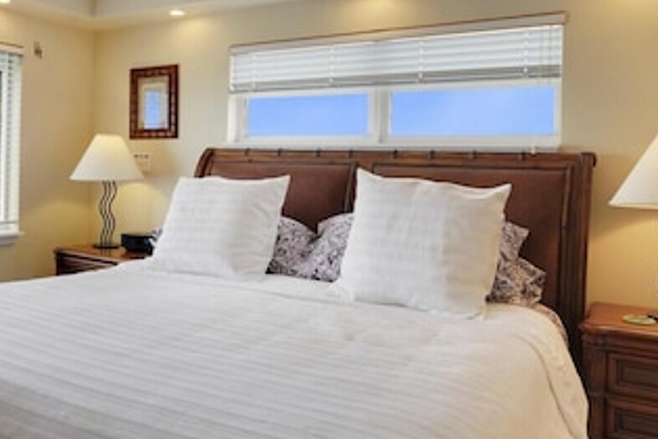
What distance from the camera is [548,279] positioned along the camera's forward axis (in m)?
2.88

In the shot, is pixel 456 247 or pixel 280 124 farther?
pixel 280 124

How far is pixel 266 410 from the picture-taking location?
1.32 metres

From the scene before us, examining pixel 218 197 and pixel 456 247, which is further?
pixel 218 197

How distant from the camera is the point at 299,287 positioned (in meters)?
2.63

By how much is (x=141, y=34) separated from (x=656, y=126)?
119 inches

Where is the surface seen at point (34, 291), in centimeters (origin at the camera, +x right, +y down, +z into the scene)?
(-112, 27, 223)

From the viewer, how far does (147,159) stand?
160 inches

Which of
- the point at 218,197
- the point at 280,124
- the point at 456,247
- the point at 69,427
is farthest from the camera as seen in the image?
the point at 280,124

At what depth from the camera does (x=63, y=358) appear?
5.02ft

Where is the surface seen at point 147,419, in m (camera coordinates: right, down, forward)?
(-0.37, 0.40, 1.24)

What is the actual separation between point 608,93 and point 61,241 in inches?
133

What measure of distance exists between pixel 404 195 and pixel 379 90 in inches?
41.6

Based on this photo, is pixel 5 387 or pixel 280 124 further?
pixel 280 124

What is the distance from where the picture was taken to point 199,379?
1.46 m

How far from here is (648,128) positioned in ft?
9.58

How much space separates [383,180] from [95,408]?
1.67 meters

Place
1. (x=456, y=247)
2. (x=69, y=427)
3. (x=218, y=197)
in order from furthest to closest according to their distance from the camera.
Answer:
(x=218, y=197) → (x=456, y=247) → (x=69, y=427)

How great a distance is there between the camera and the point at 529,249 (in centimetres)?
290

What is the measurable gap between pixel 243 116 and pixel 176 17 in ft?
2.69

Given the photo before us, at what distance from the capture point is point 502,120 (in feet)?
10.6

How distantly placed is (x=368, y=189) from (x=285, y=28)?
1.43 metres

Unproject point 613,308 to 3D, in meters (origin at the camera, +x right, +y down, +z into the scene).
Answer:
(1.17, 0.36, 2.90)
